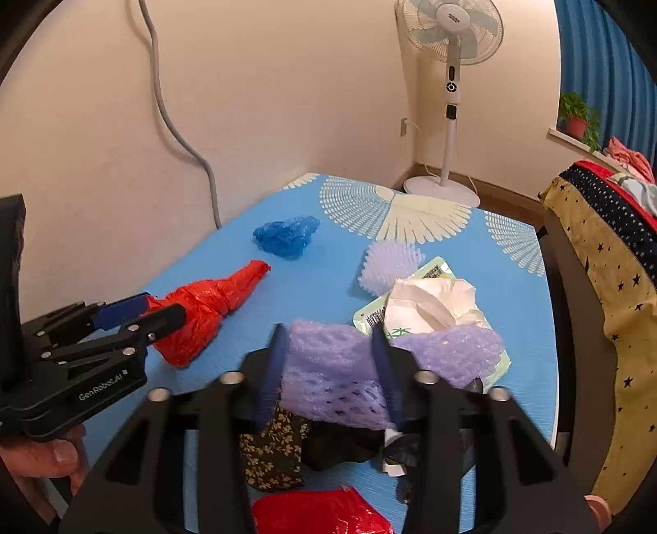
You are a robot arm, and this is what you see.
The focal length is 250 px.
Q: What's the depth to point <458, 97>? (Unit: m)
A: 0.792 m.
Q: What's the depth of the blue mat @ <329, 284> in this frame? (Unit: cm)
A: 27.5 cm.
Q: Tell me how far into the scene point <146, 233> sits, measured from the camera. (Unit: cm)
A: 25.5 cm.
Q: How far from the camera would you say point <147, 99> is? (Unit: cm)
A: 18.3 cm.
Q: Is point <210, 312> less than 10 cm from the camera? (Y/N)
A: N.
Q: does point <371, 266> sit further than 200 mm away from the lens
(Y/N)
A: Y.
